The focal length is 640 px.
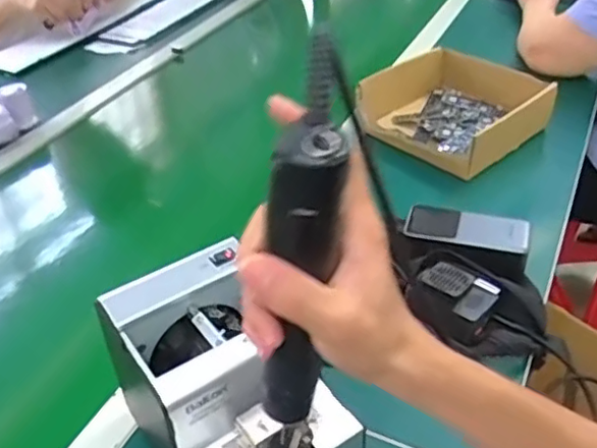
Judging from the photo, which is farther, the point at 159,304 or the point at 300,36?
the point at 300,36

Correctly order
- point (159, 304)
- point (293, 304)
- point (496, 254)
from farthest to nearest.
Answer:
point (496, 254) > point (159, 304) > point (293, 304)

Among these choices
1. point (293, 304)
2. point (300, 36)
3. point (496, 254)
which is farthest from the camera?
point (300, 36)

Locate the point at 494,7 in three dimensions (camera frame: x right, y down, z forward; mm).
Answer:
(460, -508, 1496)

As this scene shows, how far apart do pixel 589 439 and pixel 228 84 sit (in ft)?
5.33

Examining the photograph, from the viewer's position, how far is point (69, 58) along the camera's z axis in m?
1.36

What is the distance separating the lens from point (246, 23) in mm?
1729

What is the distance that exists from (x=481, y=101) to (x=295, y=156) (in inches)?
32.87

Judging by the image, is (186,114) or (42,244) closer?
(42,244)

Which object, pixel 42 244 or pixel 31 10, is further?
pixel 31 10

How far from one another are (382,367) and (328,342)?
39 millimetres

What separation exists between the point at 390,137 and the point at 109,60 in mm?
727

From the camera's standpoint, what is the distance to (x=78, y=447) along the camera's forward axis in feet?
1.89

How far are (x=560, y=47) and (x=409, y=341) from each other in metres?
0.94

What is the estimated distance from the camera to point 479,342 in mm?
602

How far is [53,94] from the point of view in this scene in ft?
4.57

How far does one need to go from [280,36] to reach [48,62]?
0.65 m

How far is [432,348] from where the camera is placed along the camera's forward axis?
34.8 centimetres

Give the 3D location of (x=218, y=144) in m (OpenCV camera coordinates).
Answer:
(-0.247, -0.247, 1.968)

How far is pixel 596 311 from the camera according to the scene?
148.1 cm

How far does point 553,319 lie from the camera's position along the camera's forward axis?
119.0 centimetres

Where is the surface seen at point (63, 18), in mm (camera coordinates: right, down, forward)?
(-502, -438, 1363)

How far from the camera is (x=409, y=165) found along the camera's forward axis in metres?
0.91
